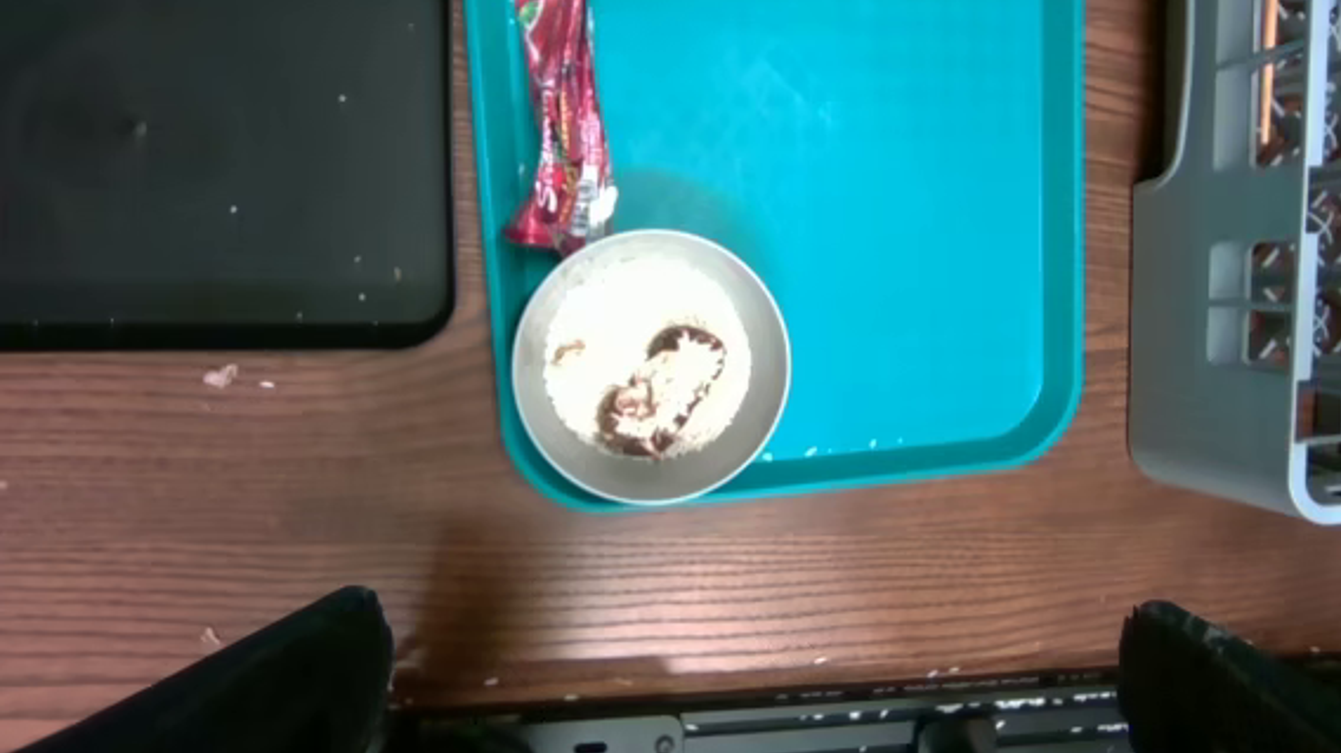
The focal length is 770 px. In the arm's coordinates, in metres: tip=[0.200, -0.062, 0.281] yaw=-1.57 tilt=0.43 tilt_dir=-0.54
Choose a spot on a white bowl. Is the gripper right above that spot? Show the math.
White bowl: pixel (622, 478)
Where the gripper would land: (621, 381)
Error right in the image: about 0.000 m
Error up in the image: about -0.043 m
Image right, in the arm's axes = (cos(yaw), sin(yaw)) = (cos(-1.57), sin(-1.57)) = (0.001, -1.000)
Image up, in the arm's axes = (-sin(yaw), cos(yaw)) = (1.000, 0.001)
Move = error right * image right + error up * image up = 0.000 * (0.001, -1.000) + (-0.043) * (1.000, 0.001) = (-0.043, 0.000) m
New position = tip + move = (0.200, -0.062) + (-0.043, 0.000) = (0.157, -0.062) m
Distance to move = sqrt((-0.043)^2 + 0.000^2) = 0.043 m
Lined up (within 0.02 m)? 0.043 >= 0.02, so no
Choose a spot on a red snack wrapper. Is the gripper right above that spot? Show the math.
Red snack wrapper: pixel (563, 215)
Where the gripper would land: (621, 381)
Error right in the image: about -0.025 m
Error up in the image: about 0.073 m
Image right, in the arm's axes = (cos(yaw), sin(yaw)) = (cos(-1.57), sin(-1.57)) = (0.001, -1.000)
Image up, in the arm's axes = (-sin(yaw), cos(yaw)) = (1.000, 0.001)
Move = error right * image right + error up * image up = -0.025 * (0.001, -1.000) + 0.073 * (1.000, 0.001) = (0.073, 0.025) m
New position = tip + move = (0.200, -0.062) + (0.073, 0.025) = (0.273, -0.037) m
Distance to move = sqrt(0.073^2 + 0.025^2) = 0.077 m
Lined up (within 0.02 m)? 0.077 >= 0.02, so no
